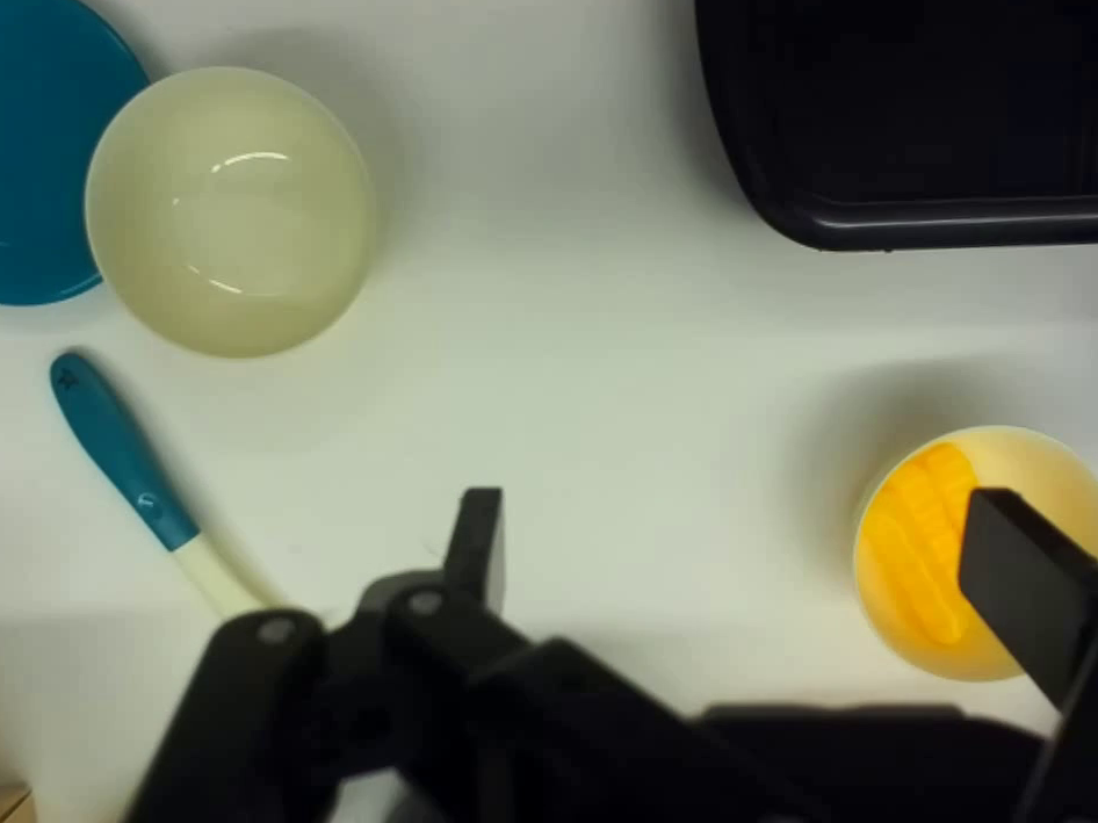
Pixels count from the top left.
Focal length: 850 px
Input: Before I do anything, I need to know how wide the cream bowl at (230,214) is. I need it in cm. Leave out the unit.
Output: 8.3
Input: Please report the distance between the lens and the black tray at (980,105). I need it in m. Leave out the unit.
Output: 0.275
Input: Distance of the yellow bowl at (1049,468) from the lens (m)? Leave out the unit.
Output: 0.263
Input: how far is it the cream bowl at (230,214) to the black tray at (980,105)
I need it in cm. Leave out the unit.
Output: 24.1
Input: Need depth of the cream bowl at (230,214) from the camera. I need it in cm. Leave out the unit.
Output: 26.6
